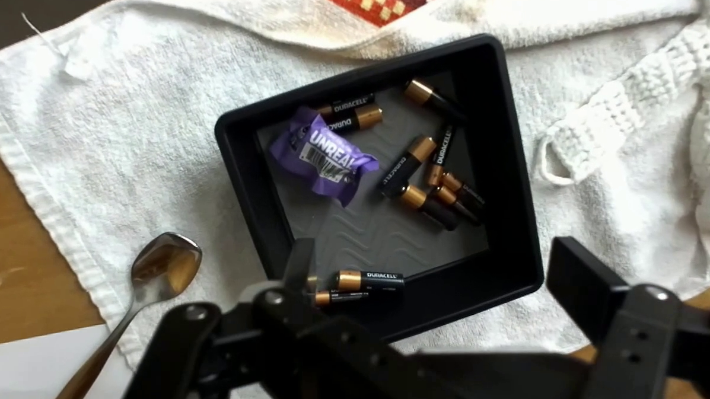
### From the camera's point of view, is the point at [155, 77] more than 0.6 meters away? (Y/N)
N.

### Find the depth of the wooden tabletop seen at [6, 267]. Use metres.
0.294 meters.

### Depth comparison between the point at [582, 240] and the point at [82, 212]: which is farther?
The point at [582, 240].

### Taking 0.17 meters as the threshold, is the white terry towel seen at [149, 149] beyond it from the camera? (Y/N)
Y.

